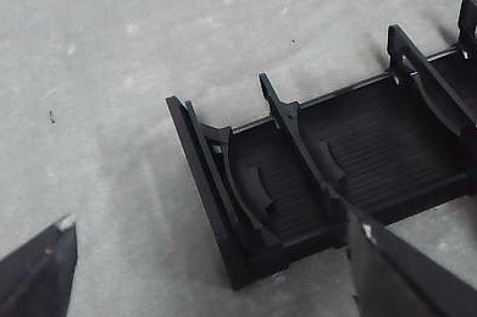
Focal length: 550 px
Could you estimate how far the black rack seen at [423, 134] is from the camera? A rough figure will do.
approx. 43 cm
How far do I shift left or right to line up with the black rack seen at [423, 134]? A rough figure will do.
16 cm right
